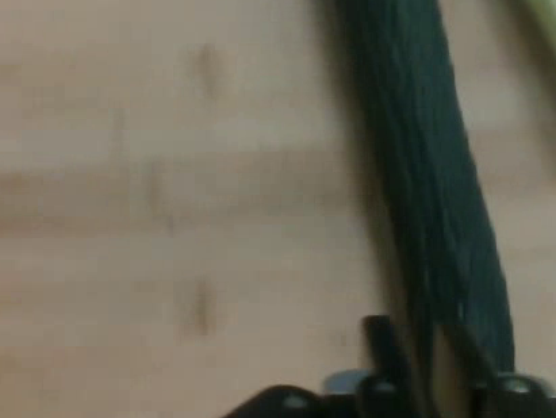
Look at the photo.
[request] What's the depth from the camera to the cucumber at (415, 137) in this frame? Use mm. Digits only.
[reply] 286
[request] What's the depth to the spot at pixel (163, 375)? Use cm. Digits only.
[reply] 30.9
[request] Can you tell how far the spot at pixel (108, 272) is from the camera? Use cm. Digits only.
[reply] 32.0
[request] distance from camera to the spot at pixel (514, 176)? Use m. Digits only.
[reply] 0.321
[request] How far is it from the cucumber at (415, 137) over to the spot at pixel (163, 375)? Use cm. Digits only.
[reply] 12.9
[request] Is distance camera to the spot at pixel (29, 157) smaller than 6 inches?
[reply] nope
